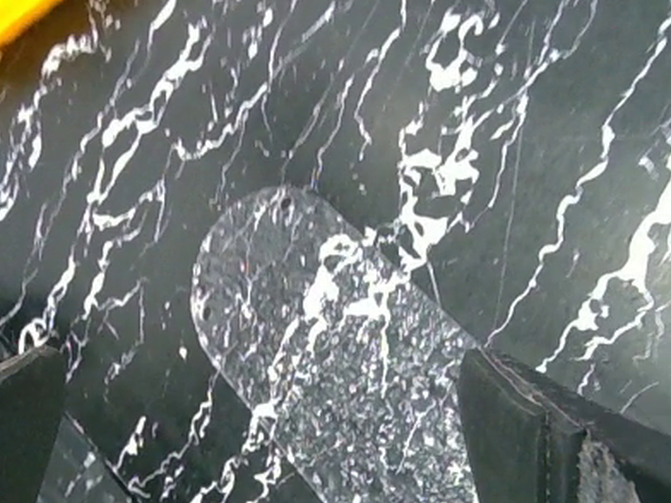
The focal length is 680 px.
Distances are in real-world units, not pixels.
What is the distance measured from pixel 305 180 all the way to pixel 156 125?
136 mm

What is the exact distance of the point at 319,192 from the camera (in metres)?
0.388

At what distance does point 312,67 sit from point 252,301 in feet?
0.471

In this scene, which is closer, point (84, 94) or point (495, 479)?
point (495, 479)

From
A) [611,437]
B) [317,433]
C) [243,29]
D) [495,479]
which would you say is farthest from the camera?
[243,29]

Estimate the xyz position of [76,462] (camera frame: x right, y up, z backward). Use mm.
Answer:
(-181, -148, -454)

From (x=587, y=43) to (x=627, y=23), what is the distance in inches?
0.71

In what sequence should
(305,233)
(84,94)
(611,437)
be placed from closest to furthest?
(611,437), (305,233), (84,94)

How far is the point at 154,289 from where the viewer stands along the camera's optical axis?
43.8 centimetres

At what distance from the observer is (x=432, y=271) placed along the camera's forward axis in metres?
0.346

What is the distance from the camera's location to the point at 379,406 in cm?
34.6

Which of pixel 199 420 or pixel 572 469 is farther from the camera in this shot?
pixel 199 420

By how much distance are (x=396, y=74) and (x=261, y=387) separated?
0.627 feet

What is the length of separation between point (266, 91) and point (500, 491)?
338mm

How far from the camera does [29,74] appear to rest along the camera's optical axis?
0.549 metres

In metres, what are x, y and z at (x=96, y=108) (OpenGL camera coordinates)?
(-0.179, 0.107, -0.499)

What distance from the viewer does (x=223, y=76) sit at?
0.440m

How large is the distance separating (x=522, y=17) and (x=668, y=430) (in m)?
0.205

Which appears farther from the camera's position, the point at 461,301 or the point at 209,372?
the point at 209,372

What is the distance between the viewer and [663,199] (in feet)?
0.979

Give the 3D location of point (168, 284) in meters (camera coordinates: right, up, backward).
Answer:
(-0.109, -0.022, -0.433)

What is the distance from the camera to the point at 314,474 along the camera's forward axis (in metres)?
0.358

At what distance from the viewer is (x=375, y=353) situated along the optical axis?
1.156 ft
